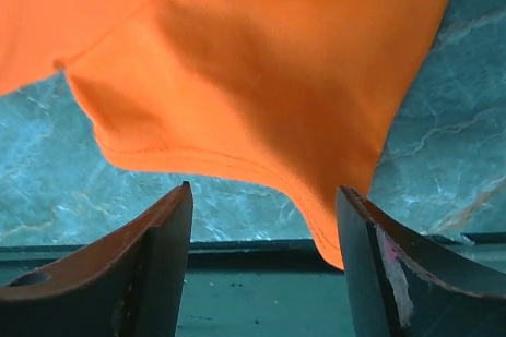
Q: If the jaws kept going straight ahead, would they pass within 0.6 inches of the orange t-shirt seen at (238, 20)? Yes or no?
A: No
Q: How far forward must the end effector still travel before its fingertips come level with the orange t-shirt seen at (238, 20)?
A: Close to 5.6 centimeters.
